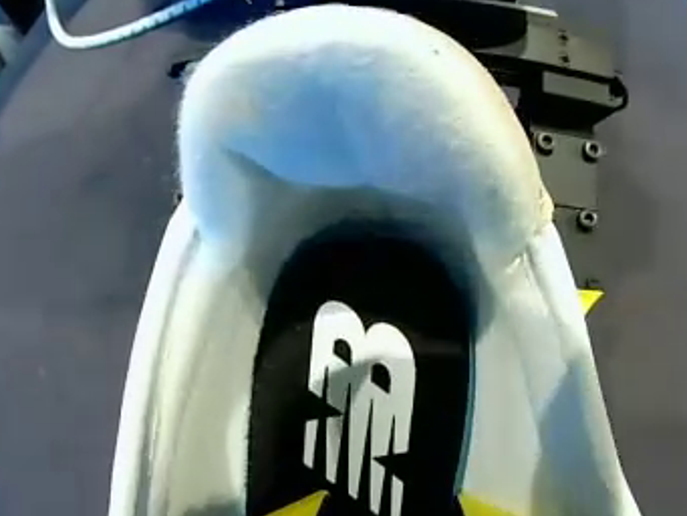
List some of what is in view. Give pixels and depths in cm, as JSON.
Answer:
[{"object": "insole", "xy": [363, 369], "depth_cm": 10.2}]

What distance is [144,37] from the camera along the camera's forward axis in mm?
253

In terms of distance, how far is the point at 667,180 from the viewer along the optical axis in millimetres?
157

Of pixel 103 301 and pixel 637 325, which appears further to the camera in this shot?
pixel 103 301

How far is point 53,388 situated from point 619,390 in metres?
0.247

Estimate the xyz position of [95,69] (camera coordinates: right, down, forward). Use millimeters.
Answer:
(-182, -145, 251)

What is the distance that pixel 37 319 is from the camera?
179mm

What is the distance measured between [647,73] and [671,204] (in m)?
0.094

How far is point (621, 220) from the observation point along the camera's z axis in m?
0.152

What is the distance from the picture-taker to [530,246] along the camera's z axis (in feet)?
0.220

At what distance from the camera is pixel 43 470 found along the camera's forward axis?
14.9 centimetres

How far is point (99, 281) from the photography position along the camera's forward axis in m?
0.179

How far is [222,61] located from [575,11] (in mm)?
262

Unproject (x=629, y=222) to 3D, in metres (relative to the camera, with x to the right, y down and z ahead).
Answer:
(0.120, -0.020, 0.151)

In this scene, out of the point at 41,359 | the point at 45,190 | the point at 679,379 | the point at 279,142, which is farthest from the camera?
the point at 45,190

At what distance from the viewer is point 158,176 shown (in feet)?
0.640

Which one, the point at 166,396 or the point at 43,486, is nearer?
the point at 166,396

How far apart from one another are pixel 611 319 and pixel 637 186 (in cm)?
6.8
